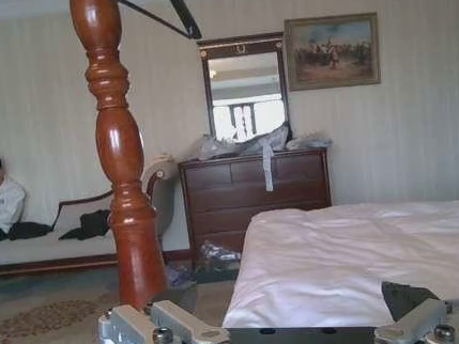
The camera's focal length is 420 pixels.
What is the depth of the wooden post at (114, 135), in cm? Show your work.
Physical size ~ 7.1 cm
Opposite edges: (97, 139), (138, 131)
Size in pixels = sqrt((138 - 97)**2 + (139 - 131)**2) = 42 px
Depth = focal length * physical size / size in pixels = 420 * 7.1 / 42 = 71.0 cm
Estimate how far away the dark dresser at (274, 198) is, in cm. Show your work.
Physical size ~ 115.2 cm
Opposite edges: (185, 212), (328, 191)
Size in pixels = sqrt((328 - 185)**2 + (212 - 191)**2) = 145 px
Depth = focal length * physical size / size in pixels = 420 * 115.2 / 145 = 333.7 cm
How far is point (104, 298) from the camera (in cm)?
297.3
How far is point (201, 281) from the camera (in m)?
3.090
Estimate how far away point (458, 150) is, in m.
3.833
